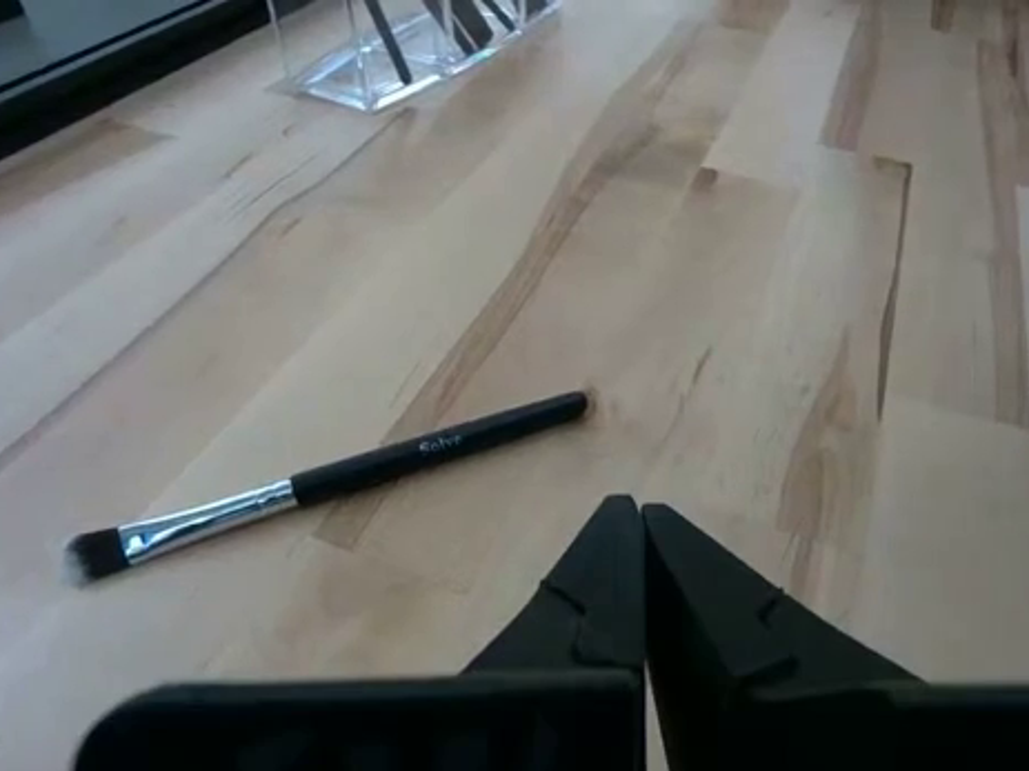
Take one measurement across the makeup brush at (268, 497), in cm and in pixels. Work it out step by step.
True size ≈ 13.8 cm
Opposite edges: (65, 565), (584, 392)
Size in the image = sqrt((584 - 65)^2 + (565 - 392)^2) = 547 px
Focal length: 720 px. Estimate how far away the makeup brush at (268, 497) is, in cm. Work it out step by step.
Depth = focal length * true size / size in the image = 720 * 13.8 / 547 = 18.2 cm
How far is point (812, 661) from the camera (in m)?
0.062
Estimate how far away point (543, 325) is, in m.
0.238
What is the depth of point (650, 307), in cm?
24.7
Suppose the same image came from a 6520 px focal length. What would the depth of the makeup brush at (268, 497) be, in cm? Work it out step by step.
Depth = focal length * true size / size in the image = 6520 * 13.8 / 547 = 164.5 cm
